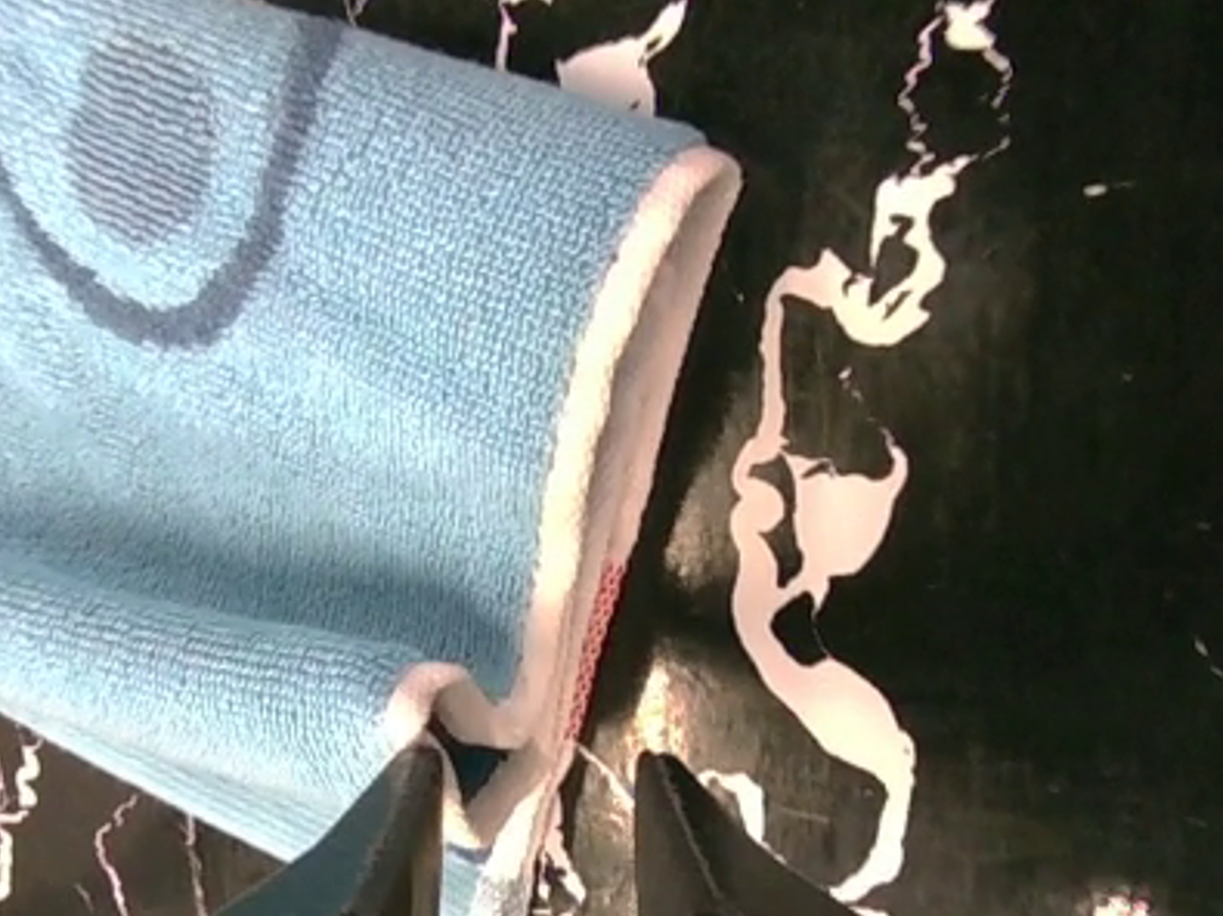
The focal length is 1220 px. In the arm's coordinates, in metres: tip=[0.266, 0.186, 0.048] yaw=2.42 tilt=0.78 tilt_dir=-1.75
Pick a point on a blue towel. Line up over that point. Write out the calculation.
Blue towel: at (171, 357)
Spot straight below the gripper: (647, 708)
Error right in the image: about -0.062 m
Error up in the image: about 0.051 m
Image right, in the arm's axes = (cos(yaw), sin(yaw)) = (cos(2.42), sin(2.42)) = (-0.751, 0.661)
Image up, in the arm's axes = (-sin(yaw), cos(yaw)) = (-0.661, -0.751)
Move = error right * image right + error up * image up = -0.062 * (-0.751, 0.661) + 0.051 * (-0.661, -0.751) = (0.013, -0.079) m
Goal = tip + move = (0.266, 0.186) + (0.013, -0.079) = (0.279, 0.107) m
Distance to move = sqrt(0.013^2 + (-0.079)^2) = 0.080 m
Lined up before moving (within 0.02 m)? 0.080 >= 0.02, so no
